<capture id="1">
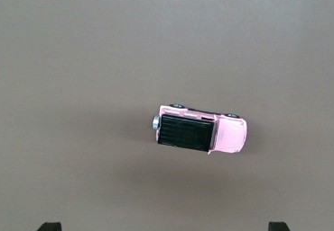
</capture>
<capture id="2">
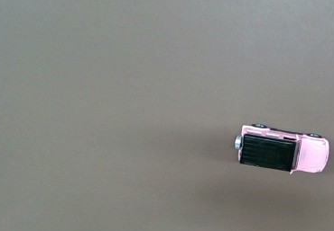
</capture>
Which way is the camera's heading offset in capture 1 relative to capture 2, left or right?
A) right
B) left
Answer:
A)
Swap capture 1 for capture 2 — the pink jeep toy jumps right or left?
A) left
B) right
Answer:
B)
